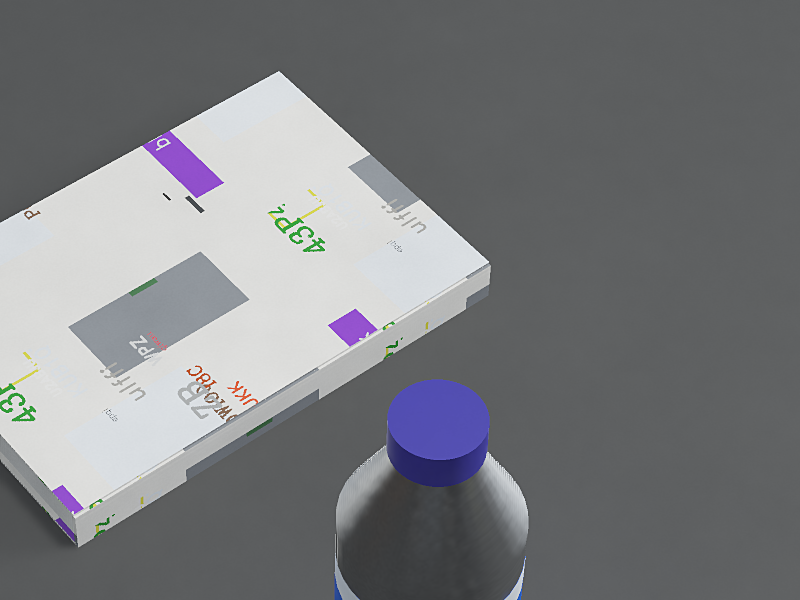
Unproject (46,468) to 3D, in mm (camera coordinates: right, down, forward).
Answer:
(-124, 59, 954)

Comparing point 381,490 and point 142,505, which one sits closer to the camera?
point 381,490

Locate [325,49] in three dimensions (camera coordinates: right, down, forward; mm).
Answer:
(-31, -104, 1121)

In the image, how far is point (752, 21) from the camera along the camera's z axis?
1140 mm

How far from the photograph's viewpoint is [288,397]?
985 millimetres

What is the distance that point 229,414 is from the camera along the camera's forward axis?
3.188 feet

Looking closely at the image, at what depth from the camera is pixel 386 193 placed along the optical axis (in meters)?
1.044

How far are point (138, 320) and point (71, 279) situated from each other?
0.033 meters

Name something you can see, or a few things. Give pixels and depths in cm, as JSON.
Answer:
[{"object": "bottle", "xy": [431, 507], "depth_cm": 80.0}]

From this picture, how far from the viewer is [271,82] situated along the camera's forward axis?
3.549ft

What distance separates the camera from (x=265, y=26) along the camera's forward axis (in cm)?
112.9

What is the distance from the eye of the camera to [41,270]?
101.4 cm

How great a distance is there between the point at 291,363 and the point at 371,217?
0.078 meters

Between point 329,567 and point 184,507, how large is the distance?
0.190 feet

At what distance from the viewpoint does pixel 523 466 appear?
0.983 meters

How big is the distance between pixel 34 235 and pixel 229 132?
0.091 metres

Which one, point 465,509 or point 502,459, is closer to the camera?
point 465,509

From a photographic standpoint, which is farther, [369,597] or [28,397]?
[28,397]
